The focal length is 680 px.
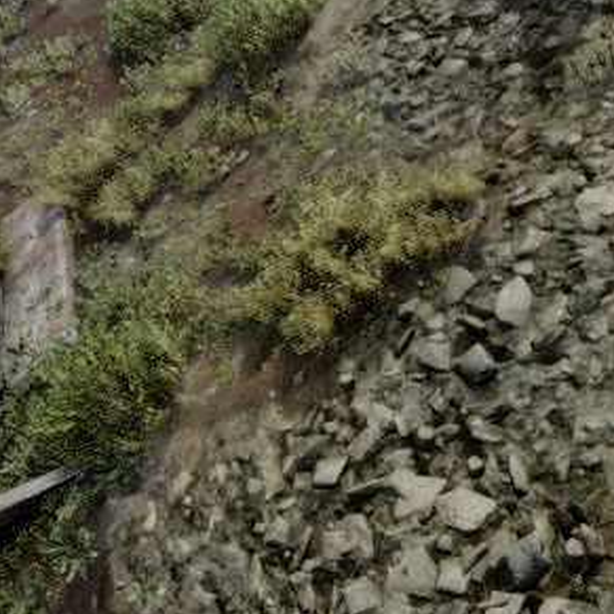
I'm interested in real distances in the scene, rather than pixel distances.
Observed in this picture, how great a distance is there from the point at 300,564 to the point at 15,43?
956 centimetres

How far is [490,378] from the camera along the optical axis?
3.35 m

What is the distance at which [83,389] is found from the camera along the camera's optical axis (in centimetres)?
461

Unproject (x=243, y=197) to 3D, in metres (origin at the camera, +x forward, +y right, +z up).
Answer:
(5.39, -0.42, 0.81)

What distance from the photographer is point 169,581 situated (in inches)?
155

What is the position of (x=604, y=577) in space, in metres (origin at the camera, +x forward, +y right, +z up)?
(2.60, 1.26, -1.15)

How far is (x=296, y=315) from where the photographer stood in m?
4.07

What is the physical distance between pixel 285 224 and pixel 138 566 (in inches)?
94.7

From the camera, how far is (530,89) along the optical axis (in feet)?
13.9

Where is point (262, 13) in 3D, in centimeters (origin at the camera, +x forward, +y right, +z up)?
(587, -29, 237)

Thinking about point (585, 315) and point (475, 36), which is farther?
point (475, 36)

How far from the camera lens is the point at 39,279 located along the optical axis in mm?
6408

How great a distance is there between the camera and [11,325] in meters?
6.26

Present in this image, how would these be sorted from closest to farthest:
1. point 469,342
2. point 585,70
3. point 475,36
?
point 469,342
point 585,70
point 475,36

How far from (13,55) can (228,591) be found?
9101mm

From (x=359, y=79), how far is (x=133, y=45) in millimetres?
4429

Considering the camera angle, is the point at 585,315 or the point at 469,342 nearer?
the point at 585,315

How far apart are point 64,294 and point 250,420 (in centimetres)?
256

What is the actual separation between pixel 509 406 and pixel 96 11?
9.03 meters

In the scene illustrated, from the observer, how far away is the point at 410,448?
11.3ft

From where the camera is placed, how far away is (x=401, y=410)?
3603mm

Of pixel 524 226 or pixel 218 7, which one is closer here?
pixel 524 226

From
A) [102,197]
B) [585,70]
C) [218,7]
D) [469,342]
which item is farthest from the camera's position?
[102,197]
